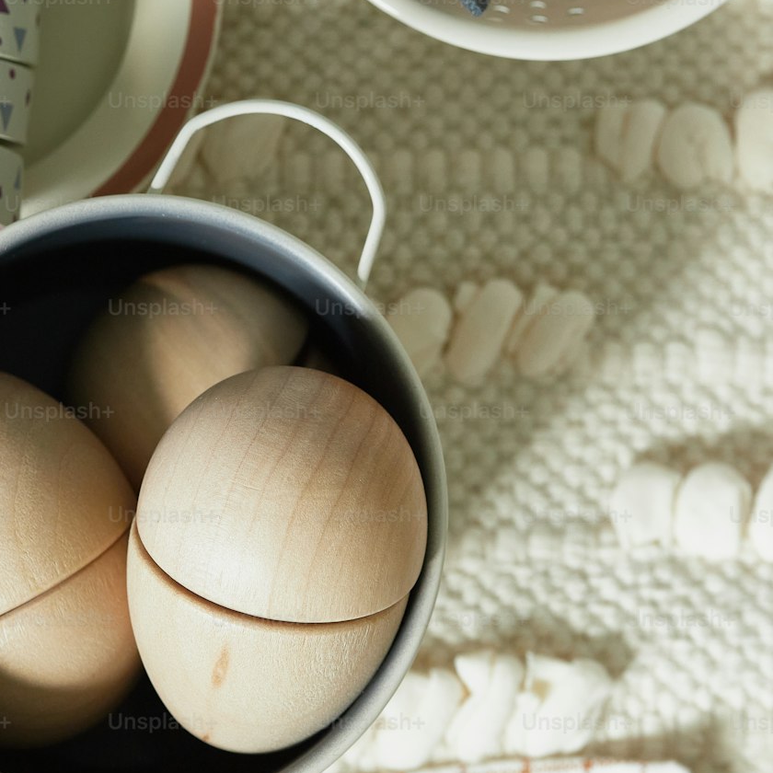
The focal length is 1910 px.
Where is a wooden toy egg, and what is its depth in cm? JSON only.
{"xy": [274, 555], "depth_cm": 30.1}
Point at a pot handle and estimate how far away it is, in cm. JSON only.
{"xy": [307, 120], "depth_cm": 33.1}
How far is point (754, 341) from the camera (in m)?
0.400
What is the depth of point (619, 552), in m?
0.393
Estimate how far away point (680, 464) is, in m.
0.397
